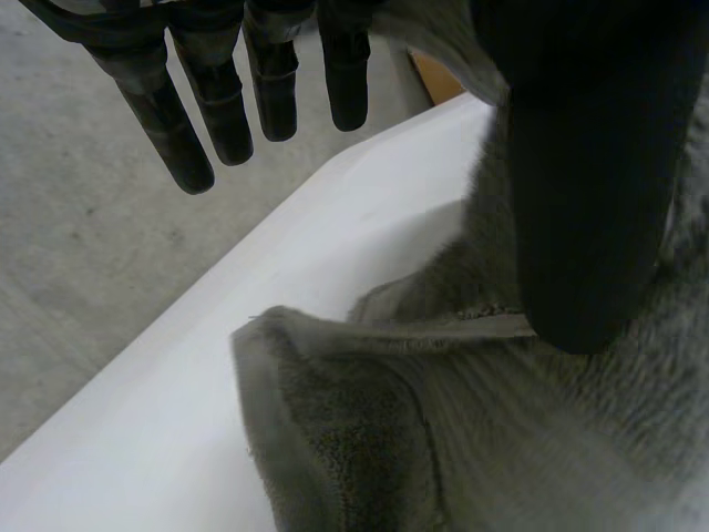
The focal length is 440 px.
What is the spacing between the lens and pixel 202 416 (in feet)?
1.05

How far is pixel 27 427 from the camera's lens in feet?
1.60

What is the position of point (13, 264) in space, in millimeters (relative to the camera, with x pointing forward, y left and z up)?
(508, 403, 6)

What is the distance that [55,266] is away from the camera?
1.769 feet

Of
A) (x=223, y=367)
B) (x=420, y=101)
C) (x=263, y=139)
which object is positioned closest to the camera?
(x=223, y=367)

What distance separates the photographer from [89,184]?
0.59 meters

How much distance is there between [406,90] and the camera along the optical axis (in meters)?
1.33

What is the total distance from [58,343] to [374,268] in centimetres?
42.5

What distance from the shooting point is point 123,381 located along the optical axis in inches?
18.56

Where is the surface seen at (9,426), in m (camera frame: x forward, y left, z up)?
(0.479, 0.384, -0.174)

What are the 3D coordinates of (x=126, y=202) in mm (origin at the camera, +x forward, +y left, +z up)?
(620, 328, 97)

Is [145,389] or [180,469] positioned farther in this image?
[145,389]

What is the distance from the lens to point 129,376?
0.48 meters

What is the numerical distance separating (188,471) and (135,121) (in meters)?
0.56

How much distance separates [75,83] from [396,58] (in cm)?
96.1

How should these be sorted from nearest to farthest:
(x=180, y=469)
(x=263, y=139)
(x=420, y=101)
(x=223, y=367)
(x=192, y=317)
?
1. (x=180, y=469)
2. (x=223, y=367)
3. (x=192, y=317)
4. (x=263, y=139)
5. (x=420, y=101)

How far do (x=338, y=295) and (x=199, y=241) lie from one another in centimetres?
42.0

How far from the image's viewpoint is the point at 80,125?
59.0 centimetres

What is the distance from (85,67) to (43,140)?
0.14 meters

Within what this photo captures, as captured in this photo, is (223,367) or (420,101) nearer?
(223,367)

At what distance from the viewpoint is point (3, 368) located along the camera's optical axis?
48.4 centimetres

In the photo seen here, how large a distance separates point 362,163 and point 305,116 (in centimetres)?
26.2
